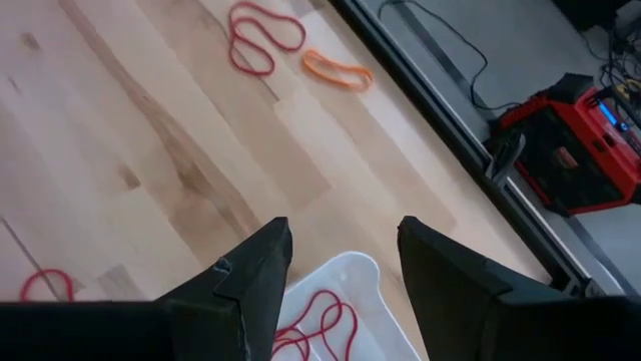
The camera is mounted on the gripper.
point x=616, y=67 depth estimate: 198 centimetres
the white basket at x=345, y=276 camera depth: 28 centimetres
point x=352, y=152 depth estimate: 33 centimetres
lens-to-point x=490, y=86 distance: 163 centimetres
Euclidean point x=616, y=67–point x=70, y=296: 276 centimetres
